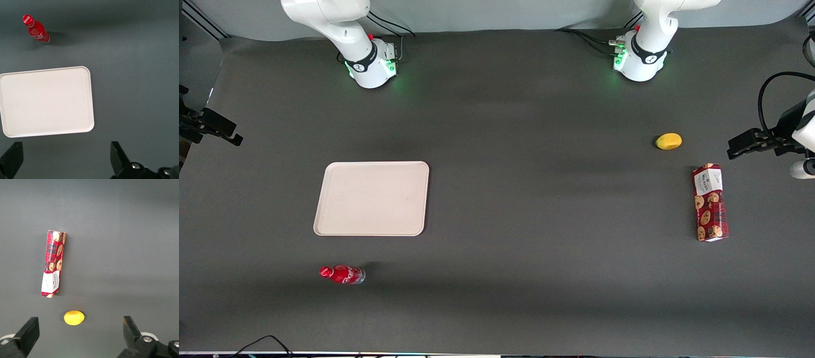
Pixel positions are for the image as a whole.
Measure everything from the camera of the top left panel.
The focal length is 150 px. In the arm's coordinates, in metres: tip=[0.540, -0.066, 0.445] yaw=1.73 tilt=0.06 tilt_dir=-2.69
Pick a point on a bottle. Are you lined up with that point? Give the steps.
Bottle: pixel (36, 30)
Where the gripper would land: (74, 98)
Error right in the picture ≈ -0.111 m
Error up in the picture ≈ 0.226 m
Picture right, in the arm's axes = (cos(yaw), sin(yaw)) = (cos(1.73), sin(1.73)) = (-0.159, 0.987)
Picture up, in the arm's axes = (-sin(yaw), cos(yaw)) = (-0.987, -0.159)
Move = error right × picture right + error up × picture up = -0.111 × (-0.159, 0.987) + 0.226 × (-0.987, -0.159) = (-0.205, -0.145) m
New position = tip + move = (0.540, -0.066) + (-0.205, -0.145) = (0.335, -0.211) m
Distance to move = √((-0.205)² + (-0.145)²) = 0.251 m
Lined up (within 0.02 m)? 0.251 ≥ 0.02, so no
